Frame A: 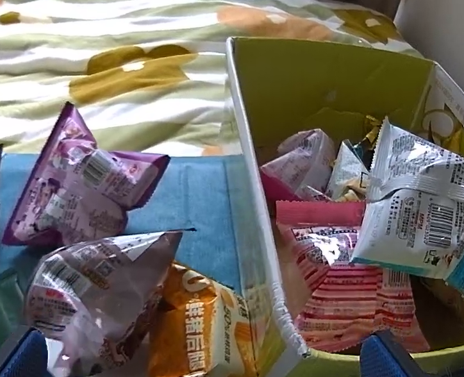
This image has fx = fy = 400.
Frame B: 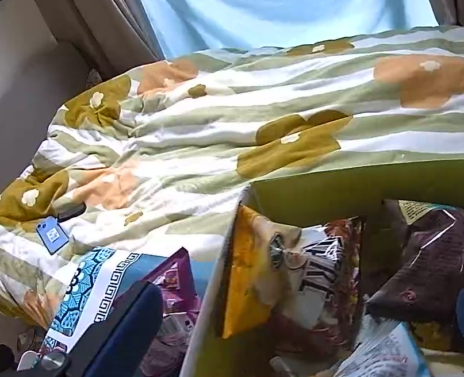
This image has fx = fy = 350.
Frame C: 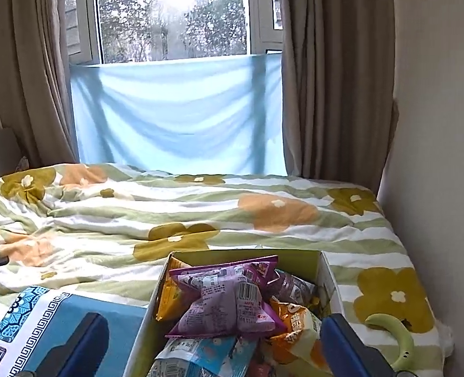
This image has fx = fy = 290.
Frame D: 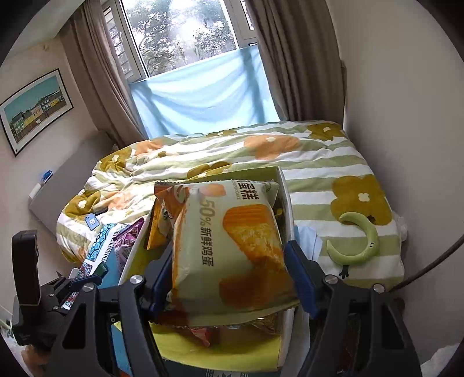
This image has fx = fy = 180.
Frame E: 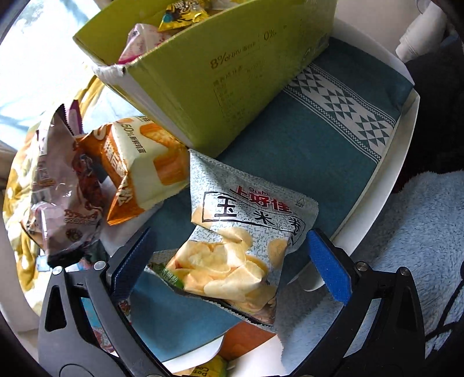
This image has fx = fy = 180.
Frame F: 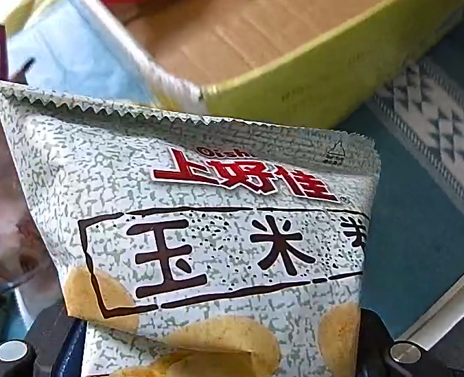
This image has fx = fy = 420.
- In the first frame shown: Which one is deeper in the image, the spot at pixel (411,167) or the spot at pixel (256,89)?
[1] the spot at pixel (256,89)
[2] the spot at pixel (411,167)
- 1
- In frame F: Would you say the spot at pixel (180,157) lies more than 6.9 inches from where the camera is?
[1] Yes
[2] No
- 2
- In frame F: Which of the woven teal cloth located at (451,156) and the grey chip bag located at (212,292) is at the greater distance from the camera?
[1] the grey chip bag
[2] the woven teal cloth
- 2
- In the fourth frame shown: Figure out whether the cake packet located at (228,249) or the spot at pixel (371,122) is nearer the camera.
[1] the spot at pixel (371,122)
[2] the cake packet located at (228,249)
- 2
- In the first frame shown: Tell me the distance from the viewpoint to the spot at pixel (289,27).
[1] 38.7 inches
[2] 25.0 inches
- 1
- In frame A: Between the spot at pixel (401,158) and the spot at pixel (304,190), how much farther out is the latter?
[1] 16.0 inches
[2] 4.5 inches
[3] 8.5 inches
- 2
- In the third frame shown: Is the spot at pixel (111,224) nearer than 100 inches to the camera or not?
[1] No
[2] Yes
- 2
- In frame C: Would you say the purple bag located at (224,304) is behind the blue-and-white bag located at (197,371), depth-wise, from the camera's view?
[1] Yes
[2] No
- 1
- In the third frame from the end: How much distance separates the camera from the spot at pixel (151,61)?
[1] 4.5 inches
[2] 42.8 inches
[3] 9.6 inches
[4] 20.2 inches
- 2
